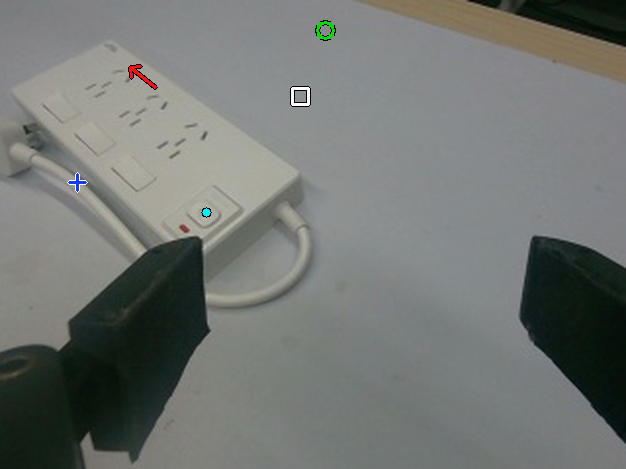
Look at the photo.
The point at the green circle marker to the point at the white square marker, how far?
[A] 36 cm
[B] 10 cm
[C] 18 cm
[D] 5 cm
[B]
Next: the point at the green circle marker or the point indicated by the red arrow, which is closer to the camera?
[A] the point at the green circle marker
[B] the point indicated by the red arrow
[B]
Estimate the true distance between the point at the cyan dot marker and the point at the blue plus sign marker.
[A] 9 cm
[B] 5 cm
[A]
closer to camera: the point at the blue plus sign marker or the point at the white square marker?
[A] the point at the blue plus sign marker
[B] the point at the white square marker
[A]
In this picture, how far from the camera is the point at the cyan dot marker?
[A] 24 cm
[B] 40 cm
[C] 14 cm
[A]
